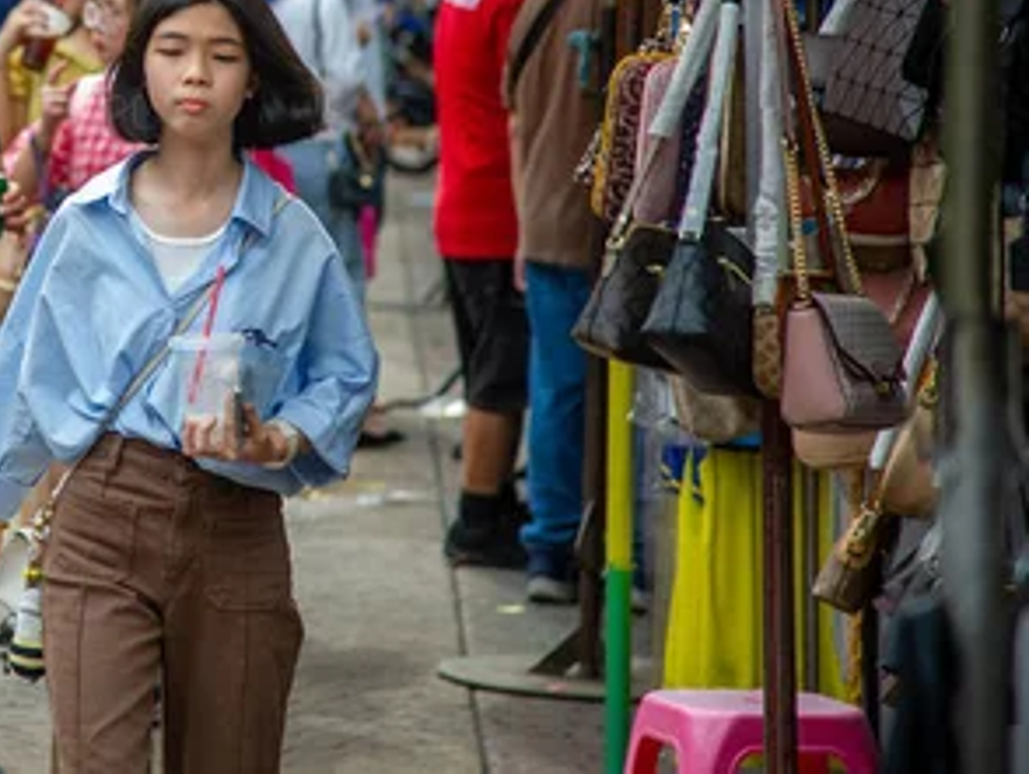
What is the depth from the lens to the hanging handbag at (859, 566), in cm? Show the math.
Edge pixels: (885, 511), (833, 609)
True span parallel to the image plane: about 18.7 cm
Span in pixels = sqrt((885 - 833)^2 + (609 - 511)^2) = 111 px
Focal length: about 6040 px
Distance = focal length * true span / span in pixels = 6040 * 18.7 / 111 = 1017.5 cm
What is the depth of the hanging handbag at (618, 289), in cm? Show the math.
Edge pixels: (636, 226), (636, 366)
True span parallel to the image plane: about 23.2 cm
Span in pixels = 366 - 226 = 140 px
Distance = focal length * true span / span in pixels = 6040 * 23.2 / 140 = 1000.9 cm
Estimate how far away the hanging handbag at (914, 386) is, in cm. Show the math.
Edge pixels: (936, 294), (872, 505)
True span parallel to the image plane: about 34.5 cm
Span in pixels = sqrt((936 - 872)^2 + (505 - 294)^2) = 220 px
Distance = focal length * true span / span in pixels = 6040 * 34.5 / 220 = 947.2 cm
